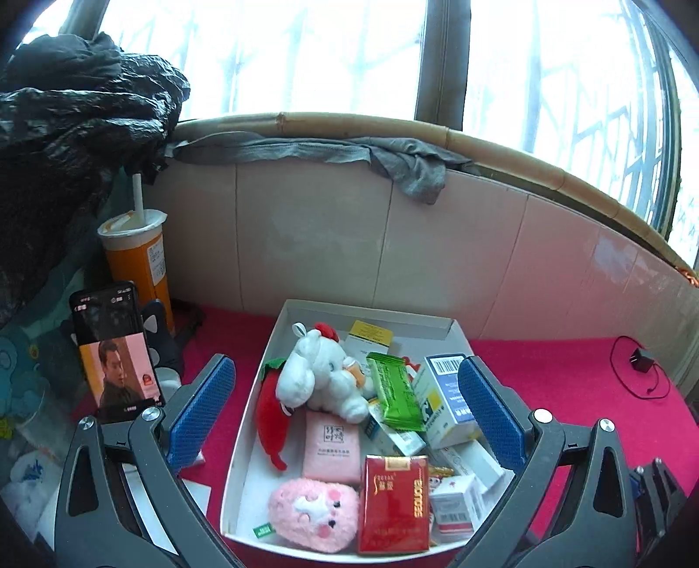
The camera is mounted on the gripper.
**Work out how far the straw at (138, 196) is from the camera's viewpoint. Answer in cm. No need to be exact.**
about 24 centimeters

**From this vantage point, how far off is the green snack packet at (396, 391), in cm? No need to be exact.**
about 24 centimeters

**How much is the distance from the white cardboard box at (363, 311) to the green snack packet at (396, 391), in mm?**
about 149 millimeters

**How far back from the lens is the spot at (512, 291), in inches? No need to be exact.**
about 15 inches

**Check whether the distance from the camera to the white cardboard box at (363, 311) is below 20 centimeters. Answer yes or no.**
no

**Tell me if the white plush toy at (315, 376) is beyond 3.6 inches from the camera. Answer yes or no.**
yes

